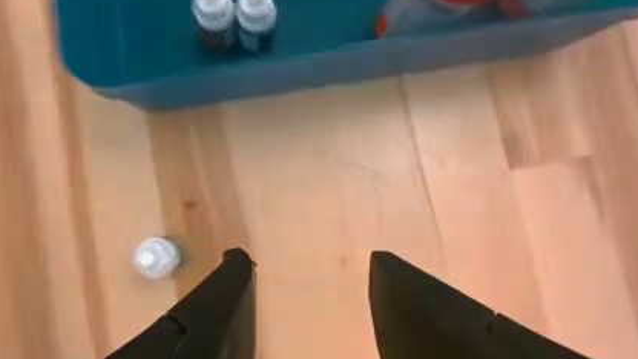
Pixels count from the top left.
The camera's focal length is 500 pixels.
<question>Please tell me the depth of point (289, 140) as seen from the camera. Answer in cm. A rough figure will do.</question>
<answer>About 25 cm.</answer>
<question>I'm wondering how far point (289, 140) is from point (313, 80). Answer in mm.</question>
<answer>About 34 mm.</answer>
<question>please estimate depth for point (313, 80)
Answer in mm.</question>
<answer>About 233 mm.</answer>
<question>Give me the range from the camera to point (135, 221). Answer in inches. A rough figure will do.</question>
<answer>About 9 in.</answer>
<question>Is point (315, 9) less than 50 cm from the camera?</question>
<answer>Yes.</answer>
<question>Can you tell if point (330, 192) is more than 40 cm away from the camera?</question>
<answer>No.</answer>
